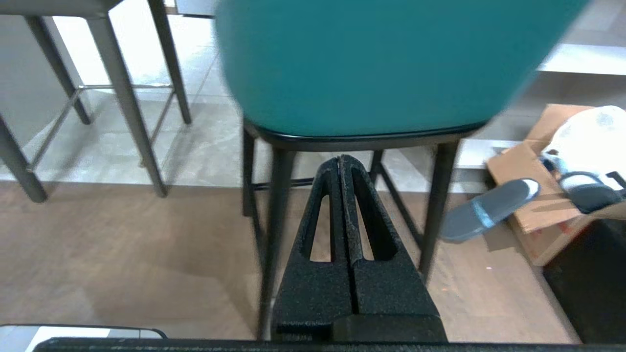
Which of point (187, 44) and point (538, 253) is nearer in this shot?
point (538, 253)

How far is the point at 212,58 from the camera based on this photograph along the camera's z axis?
5.910 ft

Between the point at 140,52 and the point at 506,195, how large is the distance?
196.6cm

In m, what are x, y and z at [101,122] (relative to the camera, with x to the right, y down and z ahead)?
(-0.871, -0.222, 1.273)

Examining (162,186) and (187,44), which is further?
(187,44)

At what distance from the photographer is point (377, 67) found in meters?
0.289

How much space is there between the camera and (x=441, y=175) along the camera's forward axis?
543 mm

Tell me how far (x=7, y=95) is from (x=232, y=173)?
0.808 metres

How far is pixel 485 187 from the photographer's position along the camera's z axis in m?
1.141

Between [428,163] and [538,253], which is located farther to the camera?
[428,163]

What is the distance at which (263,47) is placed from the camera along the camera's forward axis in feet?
0.913

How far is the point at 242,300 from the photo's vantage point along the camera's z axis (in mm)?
787

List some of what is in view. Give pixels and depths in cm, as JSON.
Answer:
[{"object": "white bag", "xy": [586, 137], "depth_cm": 88.6}]

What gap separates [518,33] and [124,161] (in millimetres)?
1203

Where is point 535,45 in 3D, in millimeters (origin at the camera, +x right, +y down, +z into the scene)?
(221, -132, 312)

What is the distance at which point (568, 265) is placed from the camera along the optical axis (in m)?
0.814

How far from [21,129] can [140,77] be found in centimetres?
59.9

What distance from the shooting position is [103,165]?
1.095m
